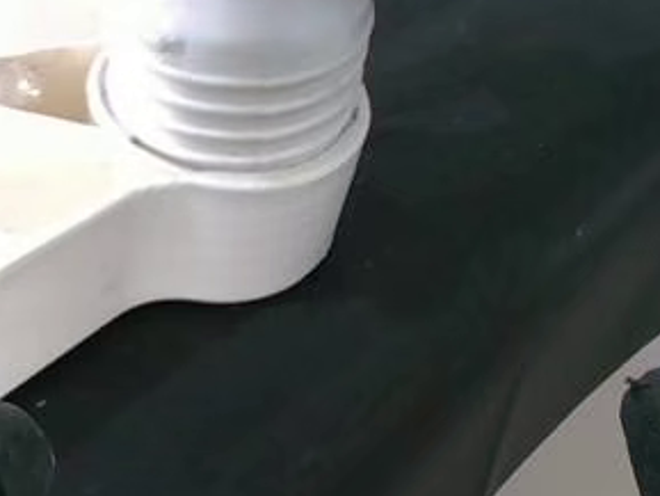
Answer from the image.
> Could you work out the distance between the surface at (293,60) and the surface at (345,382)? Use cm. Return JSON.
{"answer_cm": 7.9}
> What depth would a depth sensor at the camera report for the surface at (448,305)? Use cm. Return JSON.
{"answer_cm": 24.2}
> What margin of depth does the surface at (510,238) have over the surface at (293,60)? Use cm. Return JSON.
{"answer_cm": 7.9}
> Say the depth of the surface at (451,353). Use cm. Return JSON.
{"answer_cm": 23.5}
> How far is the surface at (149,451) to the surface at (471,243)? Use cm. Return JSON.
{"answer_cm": 10.8}
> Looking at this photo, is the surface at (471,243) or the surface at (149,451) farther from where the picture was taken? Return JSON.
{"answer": "surface at (471,243)"}
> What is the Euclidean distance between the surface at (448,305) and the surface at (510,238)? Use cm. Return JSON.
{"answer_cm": 3.1}
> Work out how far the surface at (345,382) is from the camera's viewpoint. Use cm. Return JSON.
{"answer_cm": 22.0}
